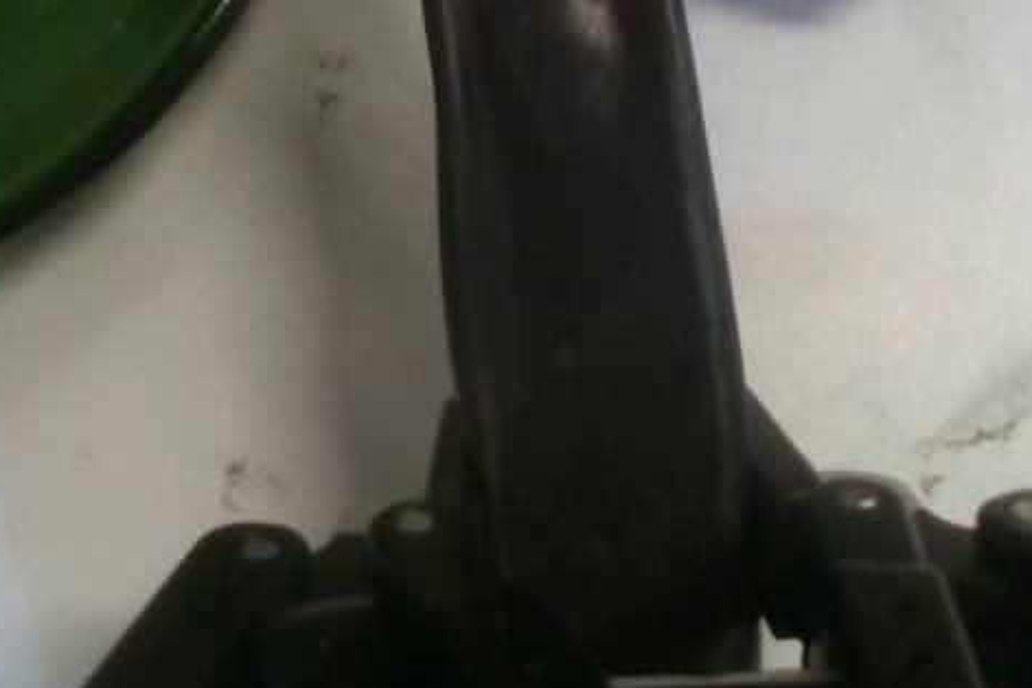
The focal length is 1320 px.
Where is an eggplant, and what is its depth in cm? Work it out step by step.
Position in the image: (586, 281)
Endpoints: (441, 204), (711, 174)
Apparent size = √((711 - 441)² + (204 - 174)²) = 272 px
Real size ≈ 3.3 cm
Depth = focal length · real size / apparent size = 1320 · 3.3 / 272 = 16.0 cm
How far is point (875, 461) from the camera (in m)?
0.227
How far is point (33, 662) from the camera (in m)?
0.224
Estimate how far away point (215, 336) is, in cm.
23.5
